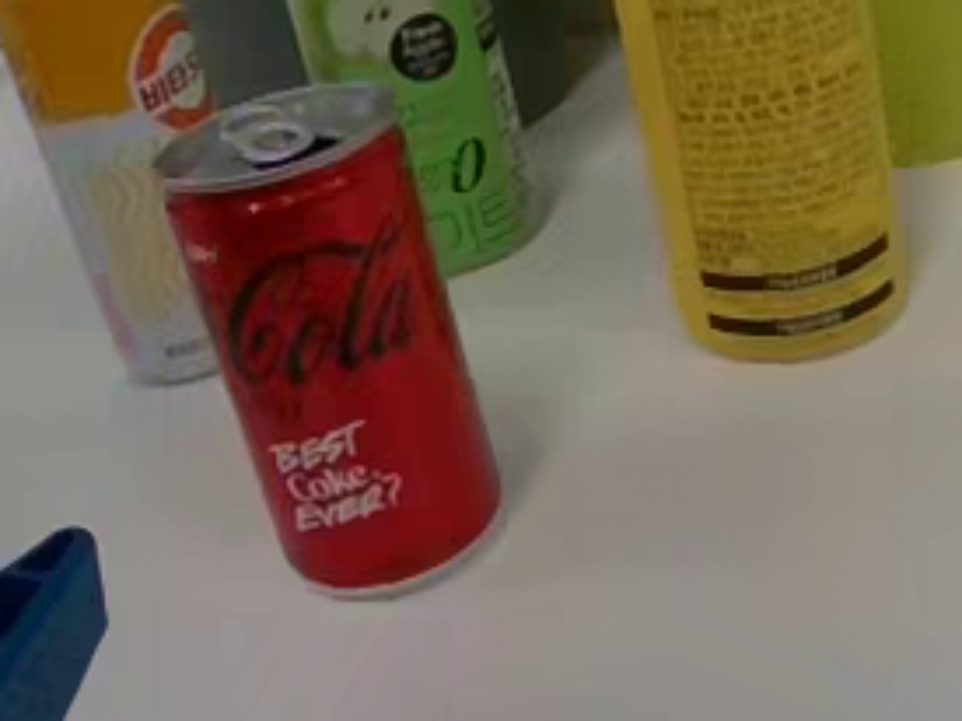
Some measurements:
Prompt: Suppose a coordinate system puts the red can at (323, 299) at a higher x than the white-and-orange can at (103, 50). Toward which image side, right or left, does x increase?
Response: right

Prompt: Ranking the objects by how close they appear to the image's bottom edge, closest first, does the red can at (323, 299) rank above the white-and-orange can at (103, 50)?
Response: yes

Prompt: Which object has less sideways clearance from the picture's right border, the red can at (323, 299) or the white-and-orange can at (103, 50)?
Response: the red can

